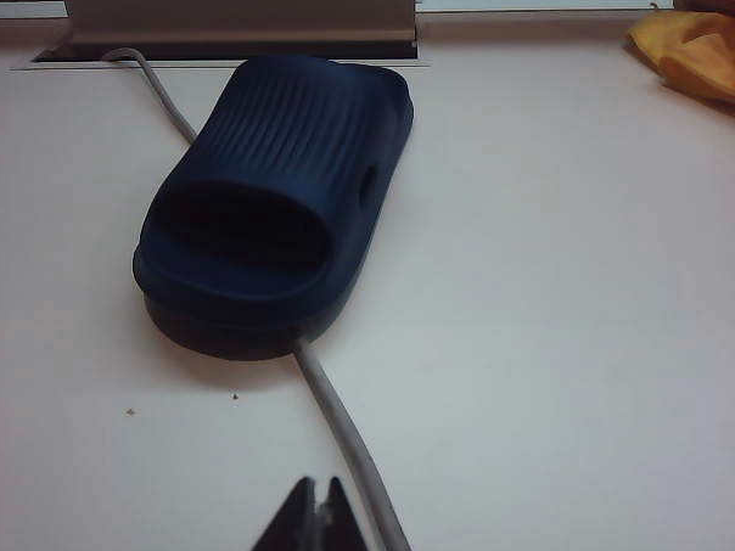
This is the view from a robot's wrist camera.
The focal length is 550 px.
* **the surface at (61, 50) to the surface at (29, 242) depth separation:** 24.4 cm
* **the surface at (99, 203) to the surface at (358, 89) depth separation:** 5.5 cm
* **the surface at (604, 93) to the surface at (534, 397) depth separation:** 21.3 cm
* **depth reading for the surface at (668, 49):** 45.1 cm
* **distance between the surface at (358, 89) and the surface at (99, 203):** 17.8 cm
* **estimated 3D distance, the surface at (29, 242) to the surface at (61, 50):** 34.2 cm
